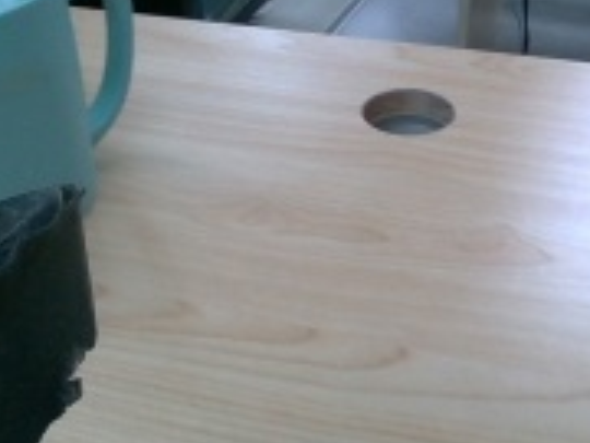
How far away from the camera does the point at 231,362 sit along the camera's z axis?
0.250 meters

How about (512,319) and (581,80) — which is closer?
(512,319)

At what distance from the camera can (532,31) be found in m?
1.946

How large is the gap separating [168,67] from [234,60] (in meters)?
0.039

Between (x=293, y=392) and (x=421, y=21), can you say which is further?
(x=421, y=21)

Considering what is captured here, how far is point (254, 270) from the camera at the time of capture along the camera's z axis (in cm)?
28.5

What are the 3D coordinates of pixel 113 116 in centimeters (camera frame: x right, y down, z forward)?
(-8.2, -4.9, 33.7)

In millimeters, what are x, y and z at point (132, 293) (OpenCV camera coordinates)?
(-60, 27, 281)

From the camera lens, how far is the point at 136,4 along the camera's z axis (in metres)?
1.516

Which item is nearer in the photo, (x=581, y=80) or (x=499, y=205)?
(x=499, y=205)

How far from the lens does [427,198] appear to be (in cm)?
31.4

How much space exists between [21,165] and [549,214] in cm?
21.4

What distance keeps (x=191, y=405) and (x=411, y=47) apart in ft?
0.912

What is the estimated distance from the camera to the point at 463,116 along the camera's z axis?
1.203 feet

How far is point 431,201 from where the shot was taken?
312 mm

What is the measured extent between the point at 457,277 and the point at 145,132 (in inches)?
7.19

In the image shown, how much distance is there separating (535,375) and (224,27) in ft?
1.063

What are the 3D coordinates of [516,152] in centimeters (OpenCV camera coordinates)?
(10.8, -3.4, 33.7)

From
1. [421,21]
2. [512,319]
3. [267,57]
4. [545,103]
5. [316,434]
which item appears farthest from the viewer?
[421,21]

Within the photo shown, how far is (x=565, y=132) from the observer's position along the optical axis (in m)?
0.348

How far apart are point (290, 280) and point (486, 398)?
0.288 ft

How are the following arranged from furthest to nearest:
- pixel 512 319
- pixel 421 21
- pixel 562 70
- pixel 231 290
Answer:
pixel 421 21 → pixel 562 70 → pixel 231 290 → pixel 512 319

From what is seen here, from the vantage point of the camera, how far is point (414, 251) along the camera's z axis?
0.287 m
